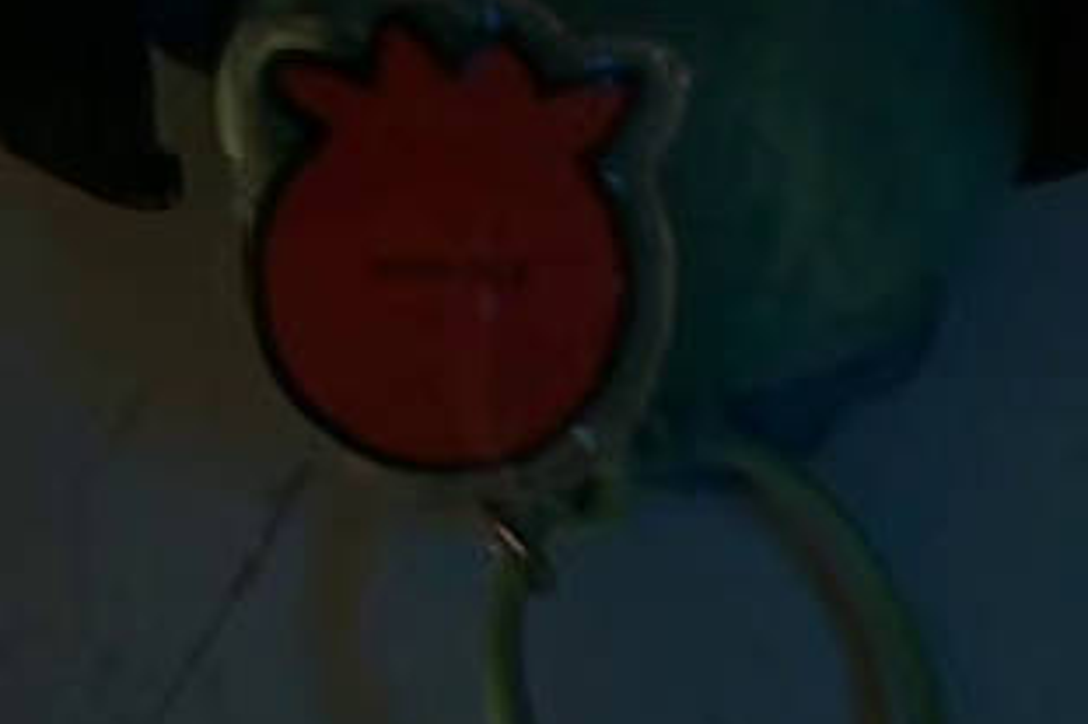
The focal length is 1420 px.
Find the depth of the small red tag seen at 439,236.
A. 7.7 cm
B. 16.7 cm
A. 7.7 cm

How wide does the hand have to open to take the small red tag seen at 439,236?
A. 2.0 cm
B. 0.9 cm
A. 2.0 cm

